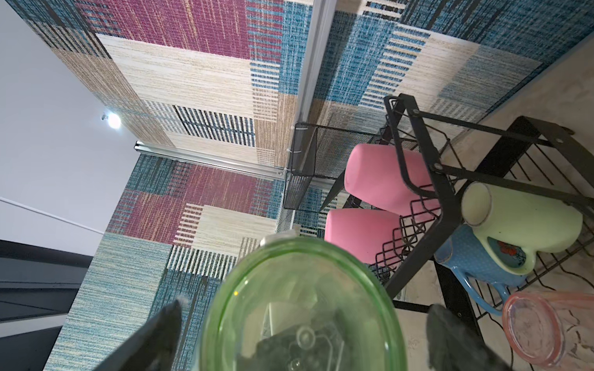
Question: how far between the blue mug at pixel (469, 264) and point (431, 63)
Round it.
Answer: 33 cm.

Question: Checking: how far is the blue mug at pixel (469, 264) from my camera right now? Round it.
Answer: 38 cm.

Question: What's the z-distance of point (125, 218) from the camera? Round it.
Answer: 90 cm.

